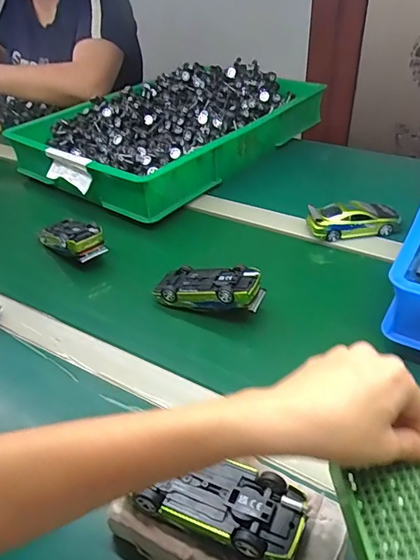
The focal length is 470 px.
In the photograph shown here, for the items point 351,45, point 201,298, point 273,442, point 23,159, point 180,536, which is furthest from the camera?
point 351,45

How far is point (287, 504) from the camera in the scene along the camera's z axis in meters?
0.317

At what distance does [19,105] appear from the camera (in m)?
1.091

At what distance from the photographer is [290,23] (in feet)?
4.938

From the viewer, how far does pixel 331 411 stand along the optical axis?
0.247m

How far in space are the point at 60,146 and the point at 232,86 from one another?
351 millimetres

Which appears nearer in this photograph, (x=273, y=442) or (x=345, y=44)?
(x=273, y=442)

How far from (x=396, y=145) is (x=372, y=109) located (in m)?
0.155

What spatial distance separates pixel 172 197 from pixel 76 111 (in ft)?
1.077

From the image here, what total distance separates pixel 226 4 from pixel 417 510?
4.721 ft

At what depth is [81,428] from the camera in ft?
0.791

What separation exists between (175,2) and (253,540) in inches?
52.31

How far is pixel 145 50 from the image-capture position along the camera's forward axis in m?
1.249

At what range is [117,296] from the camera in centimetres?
67.3

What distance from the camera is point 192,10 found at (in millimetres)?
1291

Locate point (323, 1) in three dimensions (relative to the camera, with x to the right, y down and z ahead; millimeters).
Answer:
(361, -883, 1500)

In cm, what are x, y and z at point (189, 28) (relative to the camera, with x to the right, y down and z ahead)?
(-5.8, -70.2, 131.8)

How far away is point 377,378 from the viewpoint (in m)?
0.261

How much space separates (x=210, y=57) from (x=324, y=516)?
4.506 ft

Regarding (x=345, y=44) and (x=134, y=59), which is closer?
(x=134, y=59)

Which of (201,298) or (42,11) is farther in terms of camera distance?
(42,11)

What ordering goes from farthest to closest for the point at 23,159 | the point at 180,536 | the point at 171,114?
1. the point at 171,114
2. the point at 23,159
3. the point at 180,536

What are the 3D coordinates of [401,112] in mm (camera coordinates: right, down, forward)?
(655, -572, 1611)
